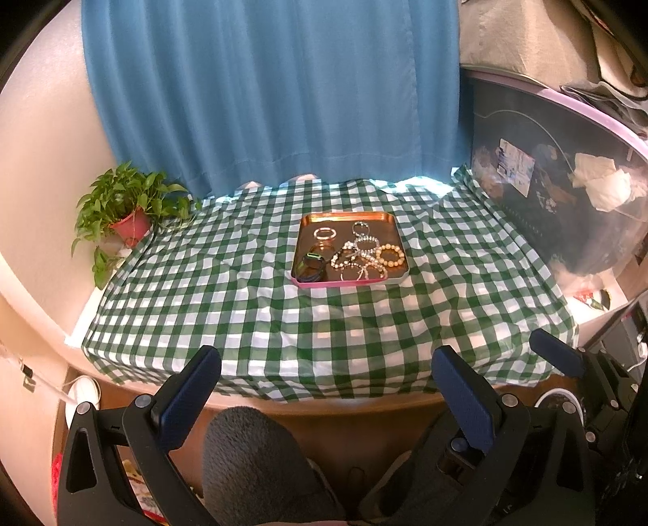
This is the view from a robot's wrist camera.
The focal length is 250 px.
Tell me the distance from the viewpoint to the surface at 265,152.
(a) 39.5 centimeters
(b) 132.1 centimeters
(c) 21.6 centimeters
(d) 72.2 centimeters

d

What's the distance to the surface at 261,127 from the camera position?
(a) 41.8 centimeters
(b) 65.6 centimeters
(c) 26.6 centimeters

b

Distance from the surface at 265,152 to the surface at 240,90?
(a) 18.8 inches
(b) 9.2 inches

b

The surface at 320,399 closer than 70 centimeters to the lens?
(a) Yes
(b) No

a

